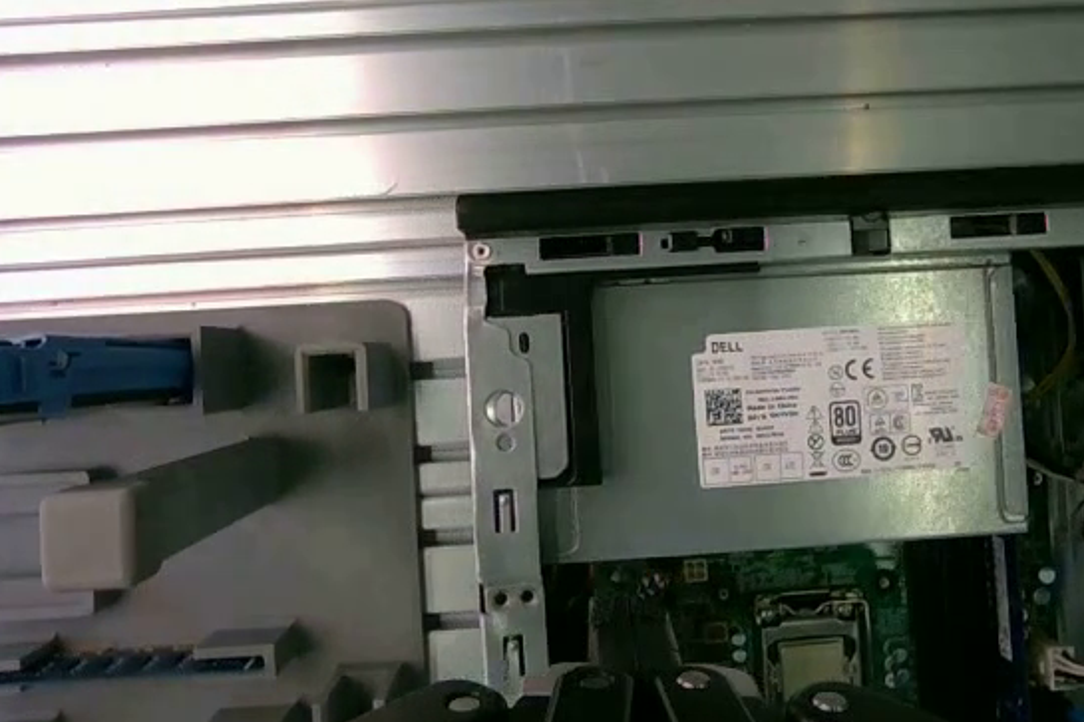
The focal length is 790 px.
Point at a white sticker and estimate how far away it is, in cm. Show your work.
Location: (818, 400)
Edge pixels: (697, 412), (971, 394)
Apparent size = √((971 - 697)² + (412 - 394)²) = 275 px
Actual size ≈ 7.8 cm
Distance from the camera = focal length · actual size / apparent size = 790 · 7.8 / 275 = 22.4 cm
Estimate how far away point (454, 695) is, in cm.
11.4
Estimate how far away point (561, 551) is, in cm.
21.7
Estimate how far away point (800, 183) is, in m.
0.211
